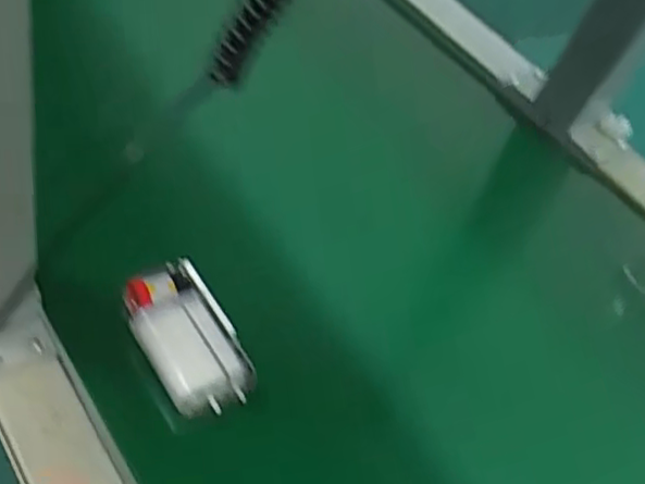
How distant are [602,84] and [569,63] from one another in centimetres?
2.9

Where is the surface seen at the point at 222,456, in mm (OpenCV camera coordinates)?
(-84, 181, 609)

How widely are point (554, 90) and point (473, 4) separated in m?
0.09

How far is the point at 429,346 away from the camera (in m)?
0.62

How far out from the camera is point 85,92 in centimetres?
31.5

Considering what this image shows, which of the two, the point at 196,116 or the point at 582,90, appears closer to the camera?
the point at 196,116

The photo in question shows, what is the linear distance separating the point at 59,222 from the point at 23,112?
12.8 centimetres

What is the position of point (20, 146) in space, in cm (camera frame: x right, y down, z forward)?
(-13.9, -4.4, 33.4)

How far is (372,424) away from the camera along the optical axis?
0.63 metres

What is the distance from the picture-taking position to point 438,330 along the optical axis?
620 millimetres

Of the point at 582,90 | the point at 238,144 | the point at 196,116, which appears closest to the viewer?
the point at 196,116

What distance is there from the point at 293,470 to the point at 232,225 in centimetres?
27.6

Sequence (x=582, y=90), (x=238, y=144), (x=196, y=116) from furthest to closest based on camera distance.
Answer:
(x=582, y=90), (x=238, y=144), (x=196, y=116)

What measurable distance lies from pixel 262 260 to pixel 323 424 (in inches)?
7.63

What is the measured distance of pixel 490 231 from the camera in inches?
25.61

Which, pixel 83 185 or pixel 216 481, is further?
pixel 216 481

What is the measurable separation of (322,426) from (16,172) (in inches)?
14.20

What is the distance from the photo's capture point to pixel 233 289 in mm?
503

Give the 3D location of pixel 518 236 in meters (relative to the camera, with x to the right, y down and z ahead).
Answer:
(0.152, -0.001, 0.641)

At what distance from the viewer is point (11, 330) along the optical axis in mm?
342

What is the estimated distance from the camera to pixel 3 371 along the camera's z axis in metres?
0.33

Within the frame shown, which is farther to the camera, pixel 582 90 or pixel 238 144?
pixel 582 90

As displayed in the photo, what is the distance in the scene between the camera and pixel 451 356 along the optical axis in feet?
2.04
